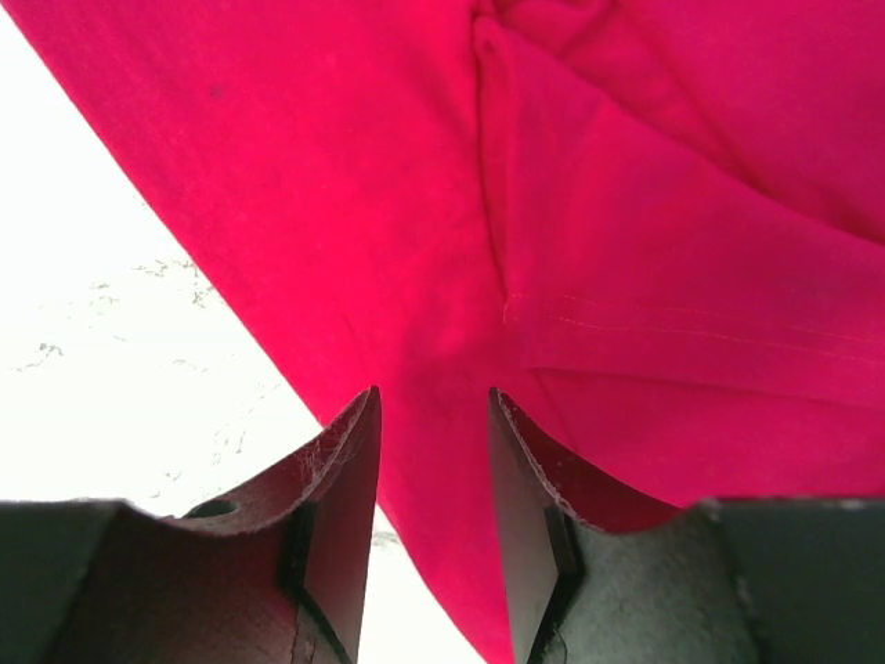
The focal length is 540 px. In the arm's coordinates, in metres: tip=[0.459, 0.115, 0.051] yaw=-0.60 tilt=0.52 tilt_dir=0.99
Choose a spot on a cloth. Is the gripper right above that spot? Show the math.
Cloth: at (347, 181)
Spot straight below the gripper: (435, 362)
Error right in the image ≈ -0.025 m
Error up in the image ≈ 0.058 m
Image right, in the arm's axes = (cos(yaw), sin(yaw)) = (cos(-0.60), sin(-0.60)) = (0.825, -0.565)
Image up, in the arm's axes = (-sin(yaw), cos(yaw)) = (0.565, 0.825)
Move = error right * image right + error up * image up = -0.025 * (0.825, -0.565) + 0.058 * (0.565, 0.825) = (0.012, 0.062) m
Target = tip + move = (0.459, 0.115) + (0.012, 0.062) = (0.471, 0.177) m
Distance to move = sqrt(0.012^2 + 0.062^2) = 0.063 m
Lined up (within 0.02 m)? 0.063 >= 0.02, so no
